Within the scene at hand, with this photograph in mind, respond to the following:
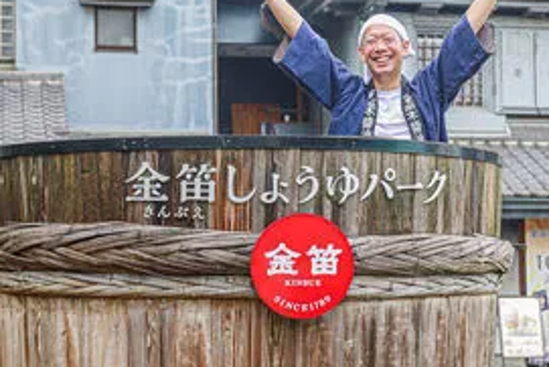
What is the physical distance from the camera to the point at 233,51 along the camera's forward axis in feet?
79.2

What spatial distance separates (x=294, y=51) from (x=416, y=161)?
110 cm

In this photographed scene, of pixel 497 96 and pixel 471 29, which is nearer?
pixel 471 29

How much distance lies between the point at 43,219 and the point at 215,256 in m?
0.69

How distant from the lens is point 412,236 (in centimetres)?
412

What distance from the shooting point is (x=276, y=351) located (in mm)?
3982

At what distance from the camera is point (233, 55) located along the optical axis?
966 inches

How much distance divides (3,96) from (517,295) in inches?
381

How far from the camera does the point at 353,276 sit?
399cm

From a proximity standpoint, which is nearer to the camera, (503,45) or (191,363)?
(191,363)

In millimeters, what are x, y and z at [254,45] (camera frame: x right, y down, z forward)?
(-408, -2850, 24207)

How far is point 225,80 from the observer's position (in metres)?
25.8

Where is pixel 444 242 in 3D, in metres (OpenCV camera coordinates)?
(0.62, 0.21, 4.17)

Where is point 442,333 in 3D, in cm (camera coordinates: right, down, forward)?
(62, 55, 422)

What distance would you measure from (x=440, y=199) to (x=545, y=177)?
1534 cm

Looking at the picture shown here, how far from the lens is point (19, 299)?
14.0 ft

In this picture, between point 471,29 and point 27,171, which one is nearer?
point 27,171

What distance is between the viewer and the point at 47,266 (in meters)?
4.13

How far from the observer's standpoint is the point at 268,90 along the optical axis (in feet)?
85.5

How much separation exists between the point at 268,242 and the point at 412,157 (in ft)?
2.09

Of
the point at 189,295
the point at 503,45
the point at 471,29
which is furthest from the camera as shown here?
the point at 503,45

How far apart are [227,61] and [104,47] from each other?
12.6 feet

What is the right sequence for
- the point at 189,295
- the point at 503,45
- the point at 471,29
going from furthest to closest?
1. the point at 503,45
2. the point at 471,29
3. the point at 189,295
